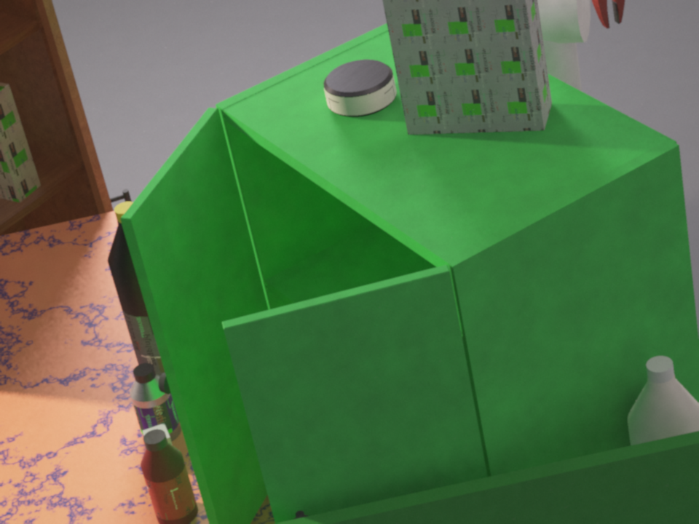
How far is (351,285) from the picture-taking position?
101.30 inches

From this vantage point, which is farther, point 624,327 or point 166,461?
point 166,461

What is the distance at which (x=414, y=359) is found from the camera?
2.154 metres

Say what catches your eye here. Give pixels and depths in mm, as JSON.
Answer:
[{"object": "bottle", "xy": [153, 402], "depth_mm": 2783}]

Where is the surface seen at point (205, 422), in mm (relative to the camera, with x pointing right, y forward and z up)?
(-180, 2510, -201)

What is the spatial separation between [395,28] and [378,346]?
1.234 ft

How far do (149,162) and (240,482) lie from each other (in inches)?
90.69

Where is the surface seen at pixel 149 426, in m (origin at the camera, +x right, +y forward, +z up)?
(-0.280, 2.808, -0.231)

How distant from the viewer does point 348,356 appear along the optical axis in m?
2.137

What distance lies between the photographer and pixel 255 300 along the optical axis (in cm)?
261.6

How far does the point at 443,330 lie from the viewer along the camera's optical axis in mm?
2141

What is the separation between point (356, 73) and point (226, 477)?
1.817 feet

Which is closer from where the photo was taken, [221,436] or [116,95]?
[221,436]

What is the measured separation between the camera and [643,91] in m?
4.693

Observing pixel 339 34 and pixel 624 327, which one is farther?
pixel 339 34

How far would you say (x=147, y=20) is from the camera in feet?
17.937

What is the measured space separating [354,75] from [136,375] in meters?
0.608

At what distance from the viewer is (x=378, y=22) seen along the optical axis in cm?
521.2
